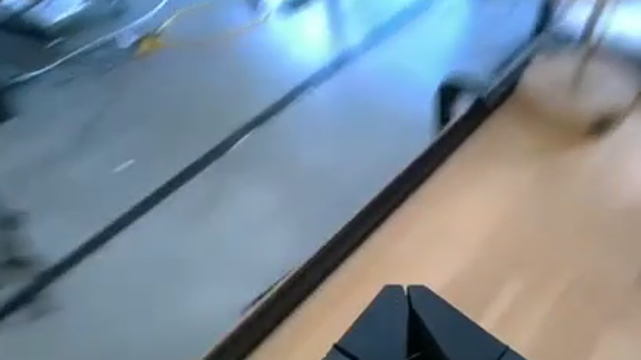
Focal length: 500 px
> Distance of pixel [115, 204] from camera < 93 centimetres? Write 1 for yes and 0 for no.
0
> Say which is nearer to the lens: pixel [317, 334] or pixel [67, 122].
Pixel [317, 334]
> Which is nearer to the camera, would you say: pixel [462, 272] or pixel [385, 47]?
Pixel [462, 272]
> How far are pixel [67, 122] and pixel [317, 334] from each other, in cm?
227 centimetres
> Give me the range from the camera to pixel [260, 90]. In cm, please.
234 centimetres
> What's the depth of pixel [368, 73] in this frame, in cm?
231 centimetres
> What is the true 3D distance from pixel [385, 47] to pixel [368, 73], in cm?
24 centimetres
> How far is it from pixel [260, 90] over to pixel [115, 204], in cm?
82 centimetres
